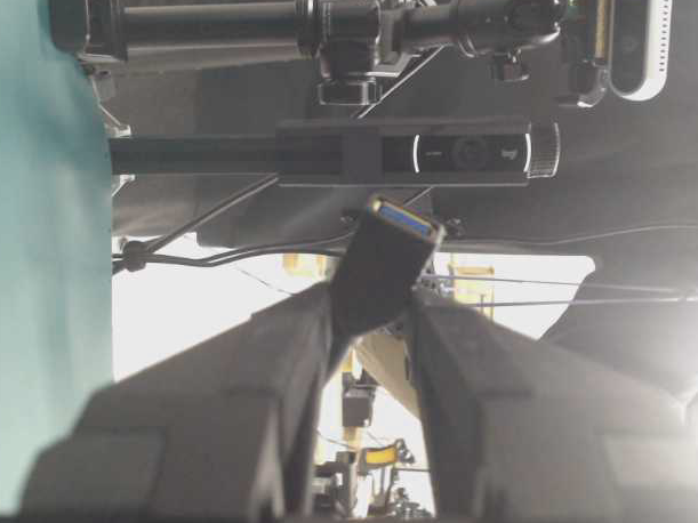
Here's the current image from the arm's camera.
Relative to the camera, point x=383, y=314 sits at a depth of 15.7 cm.
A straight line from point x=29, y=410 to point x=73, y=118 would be 14.6 cm long.
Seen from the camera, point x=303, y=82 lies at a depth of 69.1 cm.
